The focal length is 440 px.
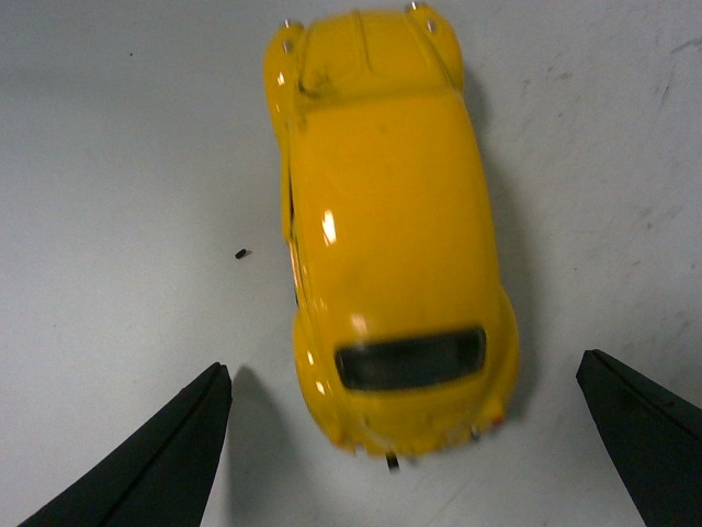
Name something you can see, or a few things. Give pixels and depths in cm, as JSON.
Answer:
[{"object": "yellow beetle toy", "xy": [389, 231], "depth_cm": 7.6}]

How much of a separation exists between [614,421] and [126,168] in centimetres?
13.1

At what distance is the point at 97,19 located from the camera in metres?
0.128

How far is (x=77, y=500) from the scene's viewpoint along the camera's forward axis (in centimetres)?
6.1

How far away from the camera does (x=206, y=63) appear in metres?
0.122

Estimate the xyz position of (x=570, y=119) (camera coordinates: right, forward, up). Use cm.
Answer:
(6.3, 12.5, 4.3)

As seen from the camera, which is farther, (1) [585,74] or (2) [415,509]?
(1) [585,74]

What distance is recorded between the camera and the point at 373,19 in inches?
3.60

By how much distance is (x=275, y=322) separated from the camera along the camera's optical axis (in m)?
0.107

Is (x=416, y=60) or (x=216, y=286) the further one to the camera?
(x=216, y=286)

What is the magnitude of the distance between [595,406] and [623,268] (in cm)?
4.3

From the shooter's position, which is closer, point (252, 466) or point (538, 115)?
point (252, 466)

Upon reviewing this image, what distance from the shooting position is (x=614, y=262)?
115 mm

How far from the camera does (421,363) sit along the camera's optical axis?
0.075m

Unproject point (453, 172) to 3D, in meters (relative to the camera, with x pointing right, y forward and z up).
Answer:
(0.019, 0.080, 0.018)

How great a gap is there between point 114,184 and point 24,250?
0.029 m

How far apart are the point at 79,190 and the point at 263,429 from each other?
3.18 inches

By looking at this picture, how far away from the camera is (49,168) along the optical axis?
4.69 inches
